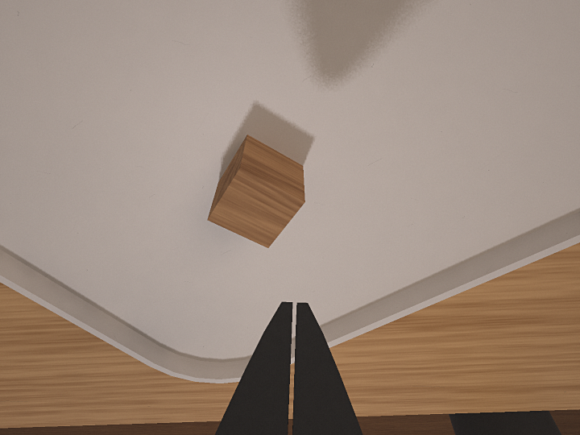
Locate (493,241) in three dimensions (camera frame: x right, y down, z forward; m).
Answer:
(0.104, 0.012, 0.192)

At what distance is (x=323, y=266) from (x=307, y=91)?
0.313 ft

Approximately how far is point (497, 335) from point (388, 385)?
88mm

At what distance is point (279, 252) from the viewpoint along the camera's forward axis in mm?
197

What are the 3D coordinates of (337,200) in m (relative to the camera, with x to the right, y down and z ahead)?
(0.023, -0.008, 0.177)

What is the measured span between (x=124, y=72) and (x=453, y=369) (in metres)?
0.278

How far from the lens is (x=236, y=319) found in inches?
9.07

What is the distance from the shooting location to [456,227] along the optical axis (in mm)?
186

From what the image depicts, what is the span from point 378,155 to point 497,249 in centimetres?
8.8

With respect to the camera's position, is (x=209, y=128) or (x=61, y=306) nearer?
(x=209, y=128)

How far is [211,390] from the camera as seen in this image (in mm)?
290

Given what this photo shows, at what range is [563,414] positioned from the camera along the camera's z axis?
5.163 feet

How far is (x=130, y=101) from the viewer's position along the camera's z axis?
14.8 cm

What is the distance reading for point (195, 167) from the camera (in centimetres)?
16.6

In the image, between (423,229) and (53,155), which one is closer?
(53,155)

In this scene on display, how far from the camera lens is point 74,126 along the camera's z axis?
0.154m

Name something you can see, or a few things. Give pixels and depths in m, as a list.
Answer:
- tray (327, 85): 0.144 m
- block (258, 192): 0.140 m

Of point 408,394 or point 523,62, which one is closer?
point 523,62
